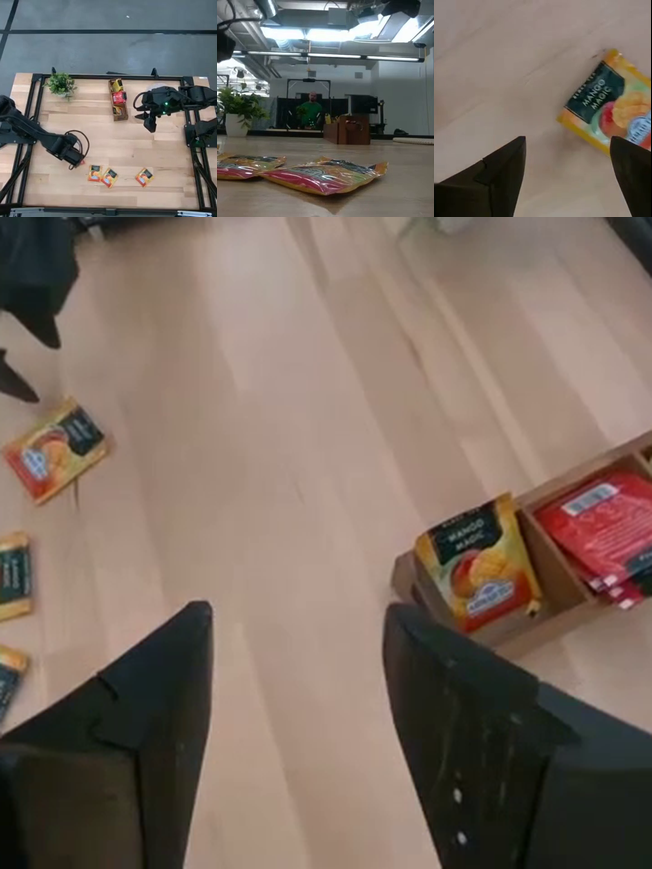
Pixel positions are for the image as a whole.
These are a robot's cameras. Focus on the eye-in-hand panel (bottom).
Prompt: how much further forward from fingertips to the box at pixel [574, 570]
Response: 8 in

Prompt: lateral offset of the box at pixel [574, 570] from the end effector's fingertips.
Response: Right: 7 in

